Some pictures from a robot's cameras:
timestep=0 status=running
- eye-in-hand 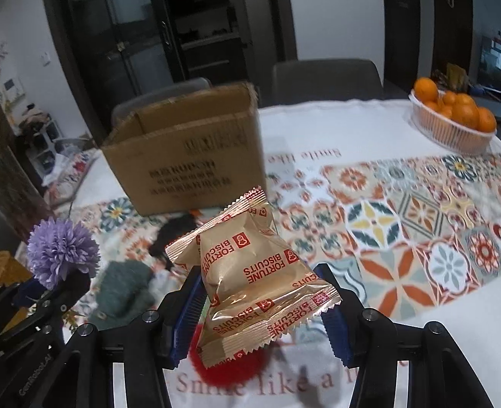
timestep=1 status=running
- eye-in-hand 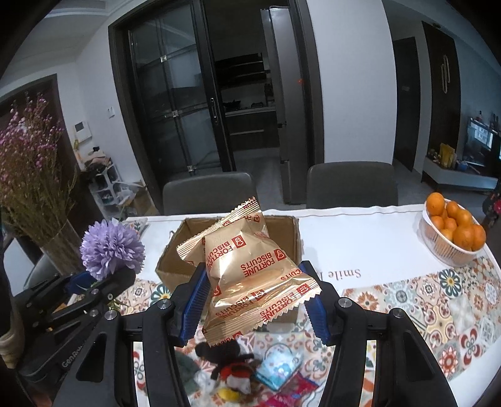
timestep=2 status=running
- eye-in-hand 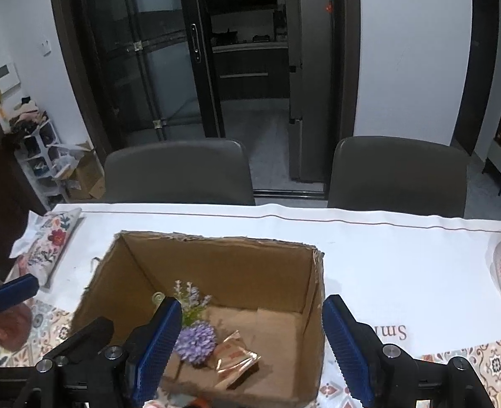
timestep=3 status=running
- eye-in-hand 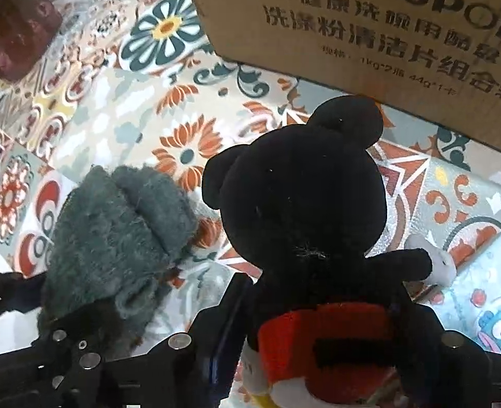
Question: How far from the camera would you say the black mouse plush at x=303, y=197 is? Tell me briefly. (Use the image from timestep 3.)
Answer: I'd say 4.0 inches.

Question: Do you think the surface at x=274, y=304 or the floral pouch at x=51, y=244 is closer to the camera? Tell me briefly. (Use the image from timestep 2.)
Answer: The nearer one is the surface at x=274, y=304.

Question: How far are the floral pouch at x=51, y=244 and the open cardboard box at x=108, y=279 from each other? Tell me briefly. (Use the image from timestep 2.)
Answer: roughly 12.9 inches

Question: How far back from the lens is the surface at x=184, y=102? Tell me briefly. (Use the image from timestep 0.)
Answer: Looks like 15.2 inches.

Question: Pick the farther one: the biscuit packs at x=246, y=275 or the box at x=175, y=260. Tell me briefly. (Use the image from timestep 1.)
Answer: The box is the more distant one.

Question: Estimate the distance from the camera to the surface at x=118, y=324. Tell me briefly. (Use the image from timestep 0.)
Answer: That's 9.4 inches.

